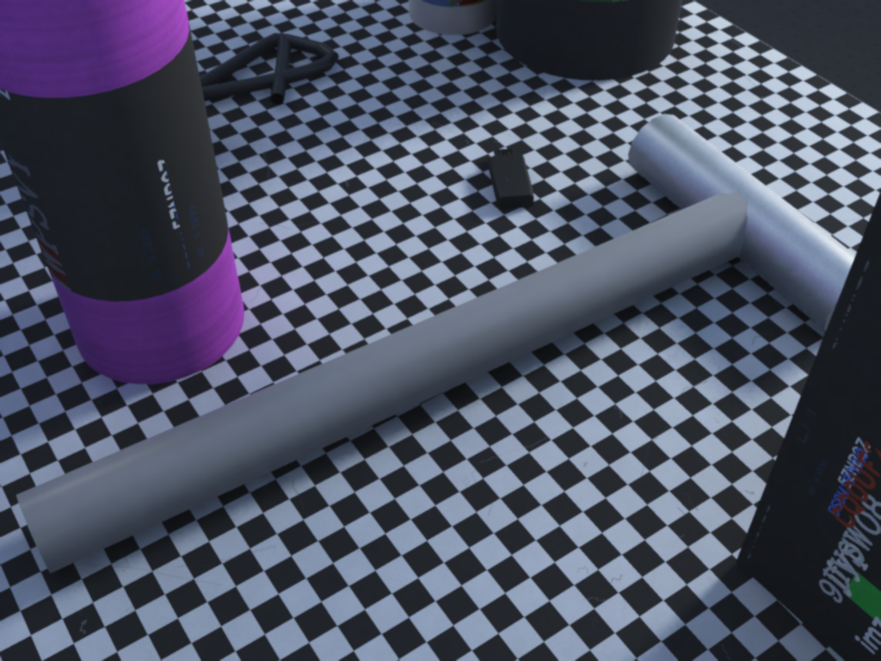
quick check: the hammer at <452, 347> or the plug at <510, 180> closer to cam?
The hammer
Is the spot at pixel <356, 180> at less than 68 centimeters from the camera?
Yep
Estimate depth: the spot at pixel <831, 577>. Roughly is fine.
About 27 centimeters
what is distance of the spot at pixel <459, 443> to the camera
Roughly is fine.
About 34 centimeters
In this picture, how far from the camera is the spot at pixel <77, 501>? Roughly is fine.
About 29 centimeters
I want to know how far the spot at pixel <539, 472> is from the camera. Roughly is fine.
About 33 centimeters
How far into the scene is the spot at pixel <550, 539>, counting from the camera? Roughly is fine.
About 31 centimeters
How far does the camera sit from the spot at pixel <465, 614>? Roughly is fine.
About 30 centimeters
